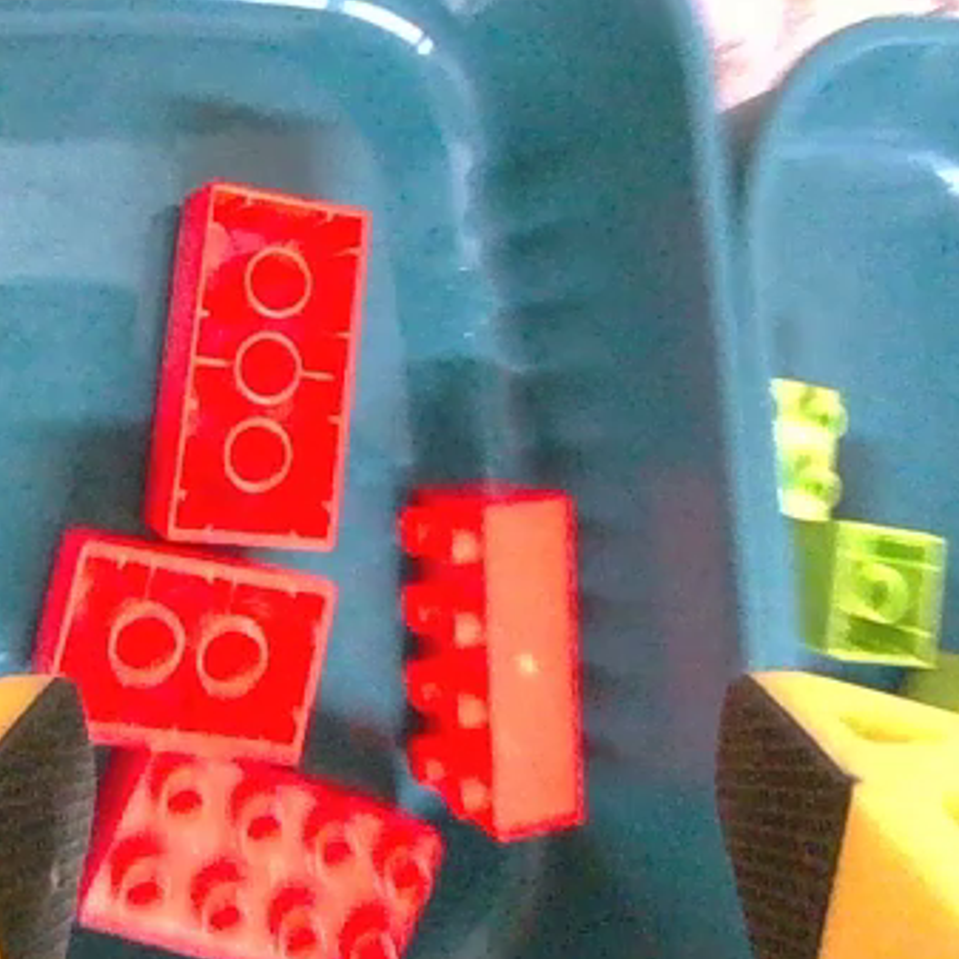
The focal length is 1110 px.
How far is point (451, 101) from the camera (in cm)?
24.1
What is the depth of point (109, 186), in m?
0.21
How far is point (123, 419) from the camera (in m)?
0.21
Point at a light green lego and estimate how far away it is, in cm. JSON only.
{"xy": [869, 581], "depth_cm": 26.6}
